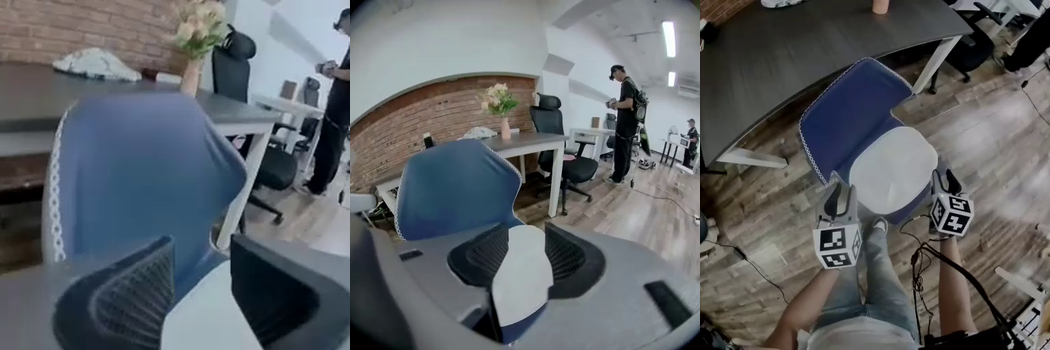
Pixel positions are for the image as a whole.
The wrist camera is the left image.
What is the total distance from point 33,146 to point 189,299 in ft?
1.416

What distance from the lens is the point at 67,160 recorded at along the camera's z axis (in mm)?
198

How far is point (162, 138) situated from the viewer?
1.047ft

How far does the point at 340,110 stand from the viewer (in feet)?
4.471

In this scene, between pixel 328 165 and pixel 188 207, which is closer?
pixel 188 207

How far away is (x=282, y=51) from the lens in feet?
5.850

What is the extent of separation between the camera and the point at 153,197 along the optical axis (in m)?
0.318

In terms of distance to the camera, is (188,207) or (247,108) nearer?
(188,207)

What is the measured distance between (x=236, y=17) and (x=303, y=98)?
1.965 m

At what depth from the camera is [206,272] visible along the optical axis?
1.662ft

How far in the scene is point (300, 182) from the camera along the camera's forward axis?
77.49 inches

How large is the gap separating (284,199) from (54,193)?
179.8 cm

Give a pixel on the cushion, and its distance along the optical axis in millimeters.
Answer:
(144, 170), 296 millimeters

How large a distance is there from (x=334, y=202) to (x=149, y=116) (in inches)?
83.66

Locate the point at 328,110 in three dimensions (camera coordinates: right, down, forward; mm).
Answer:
(1340, -520, 1467)

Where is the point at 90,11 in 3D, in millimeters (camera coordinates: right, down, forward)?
(-447, -781, 809)

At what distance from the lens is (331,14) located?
177.8 centimetres

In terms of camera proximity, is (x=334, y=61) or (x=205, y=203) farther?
(x=334, y=61)
